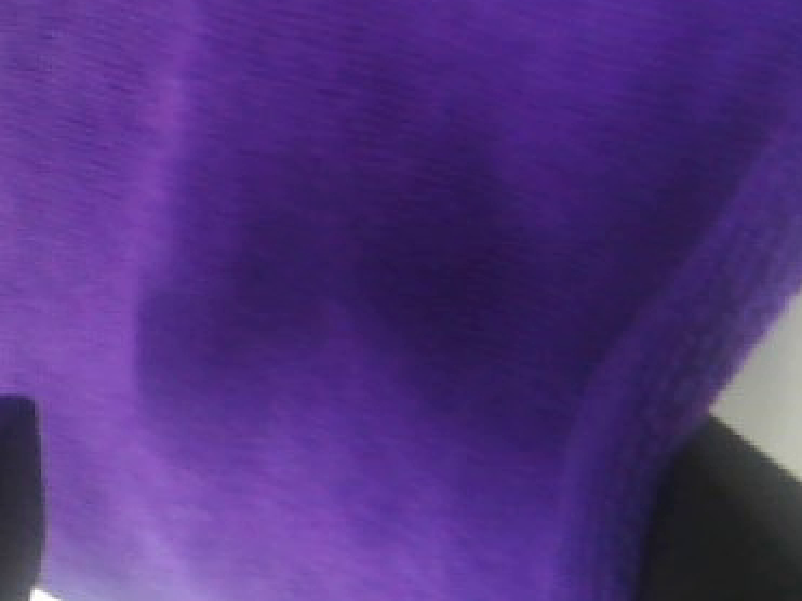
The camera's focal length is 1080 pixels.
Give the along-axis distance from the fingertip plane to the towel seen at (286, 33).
10mm
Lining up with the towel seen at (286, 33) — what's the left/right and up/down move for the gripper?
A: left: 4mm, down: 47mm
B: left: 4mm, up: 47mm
B
